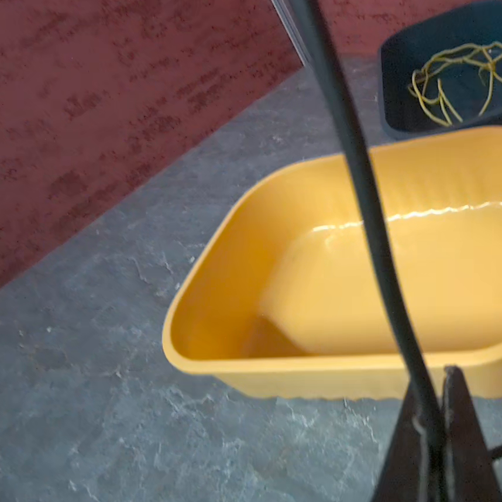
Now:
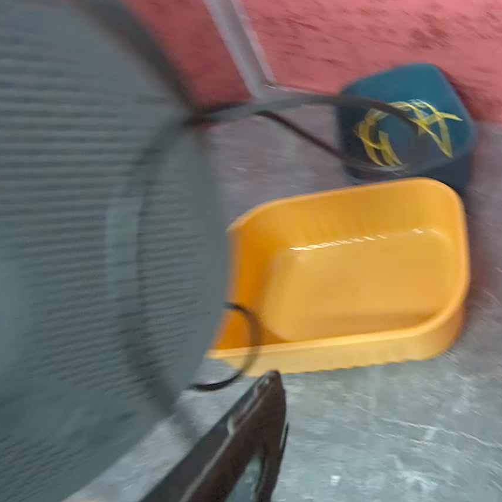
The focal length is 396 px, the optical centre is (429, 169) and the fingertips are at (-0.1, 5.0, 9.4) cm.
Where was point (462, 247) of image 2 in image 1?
out of view
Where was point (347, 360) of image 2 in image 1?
[375, 389]
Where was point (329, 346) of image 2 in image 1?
[351, 368]
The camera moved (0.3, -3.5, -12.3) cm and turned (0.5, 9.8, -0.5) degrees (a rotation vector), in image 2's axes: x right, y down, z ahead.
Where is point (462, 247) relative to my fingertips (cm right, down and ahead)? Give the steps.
In image 1: out of view, so can't triangulate
Depth by eye ≈ 34.0 cm
Right of the camera ≈ 2.9 cm
Down from the camera ≈ 6.3 cm
Offset = (right, down, depth) - fingertips = (2.9, 6.3, 34.0) - (-0.1, 5.0, 9.4) = (3.0, 1.3, 24.6) cm
Is that point where the fingertips would close? no
